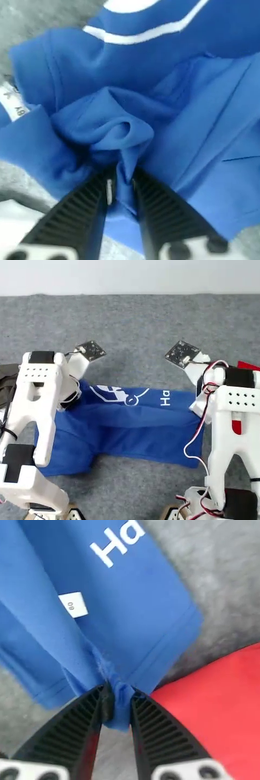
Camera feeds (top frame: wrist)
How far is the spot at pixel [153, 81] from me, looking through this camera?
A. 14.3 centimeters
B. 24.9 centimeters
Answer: A
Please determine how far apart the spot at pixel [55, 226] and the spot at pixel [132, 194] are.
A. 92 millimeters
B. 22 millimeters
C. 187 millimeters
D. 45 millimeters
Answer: D
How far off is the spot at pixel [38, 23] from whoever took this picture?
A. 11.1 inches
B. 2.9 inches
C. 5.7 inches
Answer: C
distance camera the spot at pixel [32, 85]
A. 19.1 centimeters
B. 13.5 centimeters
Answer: B
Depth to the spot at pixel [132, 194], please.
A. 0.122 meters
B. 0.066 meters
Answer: A
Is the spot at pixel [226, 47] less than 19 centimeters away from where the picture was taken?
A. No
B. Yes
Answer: B
